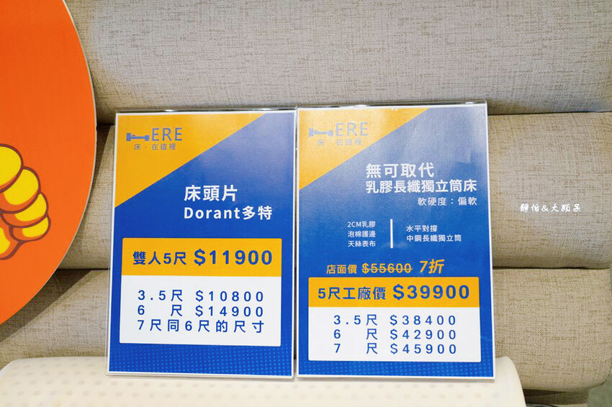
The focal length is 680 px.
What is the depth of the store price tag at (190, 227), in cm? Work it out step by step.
Opposite edges: (200, 111), (200, 375)
True size ≈ 30.1 cm
Size in the image = 375 - 111 = 264 px
Depth = focal length × true size / size in the image = 680 × 30.1 / 264 = 77.5 cm
